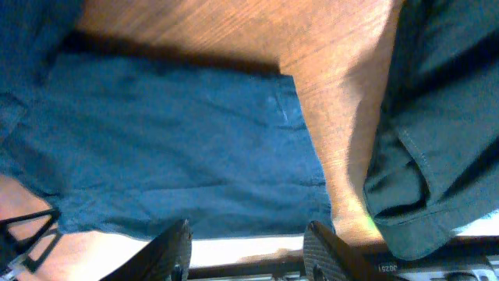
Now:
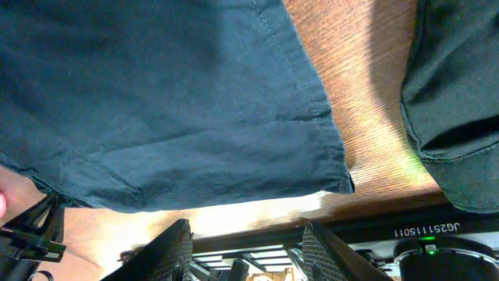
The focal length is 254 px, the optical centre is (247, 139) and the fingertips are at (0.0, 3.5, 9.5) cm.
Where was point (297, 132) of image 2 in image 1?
[300, 192]
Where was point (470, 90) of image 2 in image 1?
[402, 189]
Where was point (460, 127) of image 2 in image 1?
[396, 207]
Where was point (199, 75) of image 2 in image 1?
[240, 150]
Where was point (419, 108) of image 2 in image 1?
[373, 195]
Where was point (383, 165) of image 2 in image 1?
[351, 222]
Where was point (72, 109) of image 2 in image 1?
[129, 157]
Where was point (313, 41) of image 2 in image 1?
[317, 147]
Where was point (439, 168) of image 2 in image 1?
[383, 230]
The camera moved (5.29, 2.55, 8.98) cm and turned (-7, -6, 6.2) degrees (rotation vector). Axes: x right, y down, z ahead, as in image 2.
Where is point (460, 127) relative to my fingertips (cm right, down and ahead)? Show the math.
Same point in image 1: (396, 207)
Lens distortion: small
With the camera's turn undone = (396, 207) rotated by (7, 6, -6.2) degrees = (436, 160)
Parallax in y = 160 - 127 = 33 px
Pixels from centre = 160 - 139 = 21 px
Depth = (focal length × move down - pixels from centre × move ahead) / parallax = (254 × 2.55 - 21 × 8.98) / 33 = (647.7 - 188.58) / 33 = 459.12 / 33 = 13.9 cm
Right of the camera ≈ 11.8 cm
Down from the camera ≈ -0.7 cm
From the fingertips = (right, down, depth) - fingertips = (11.8, -0.7, 13.9) - (0.0, 3.5, 9.5) = (11.8, -4.2, 4.4) cm
Is that point where the fingertips would close? no
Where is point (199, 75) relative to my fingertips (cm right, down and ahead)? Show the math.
Same point in image 1: (240, 150)
Lens distortion: small
With the camera's turn undone = (240, 150) rotated by (7, 6, -6.2) degrees = (266, 118)
Parallax in x = 266 - 199 = 67 px
Pixels from centre = 266 - 247 = 19 px
Depth = (focal length × move right - pixels from centre × move ahead) / parallax = (254 × 5.29 - 19 × 8.98) / 67 = (1343.66 - 170.62) / 67 = 1173.04 / 67 = 17.5 cm
Right of the camera = (x - centre x) × depth / focal length = (199 - 247) × 17.5 / 254 = -3.3 cm
Down from the camera = (y - centre y) × depth / focal length = (75 - 139) × 17.5 / 254 = -4.4 cm
From the fingertips = (right, down, depth) - fingertips = (-3.3, -4.4, 17.5) - (0.0, 3.5, 9.5) = (-3.3, -7.9, 8.0) cm
Is that point where the fingertips would close? no
